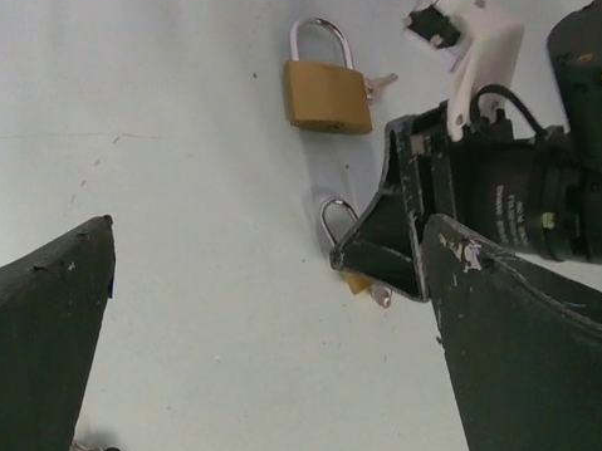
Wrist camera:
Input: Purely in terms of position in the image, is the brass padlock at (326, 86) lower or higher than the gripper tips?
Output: In the image, the brass padlock at (326, 86) appears higher than the gripper tips.
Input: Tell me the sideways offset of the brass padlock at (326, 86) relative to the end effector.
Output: Something like 1.6in to the right.
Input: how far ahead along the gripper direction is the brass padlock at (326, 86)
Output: The brass padlock at (326, 86) is 8.7in ahead.
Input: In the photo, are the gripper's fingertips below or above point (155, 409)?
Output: The gripper's fingertips appear above point (155, 409) in the photo.
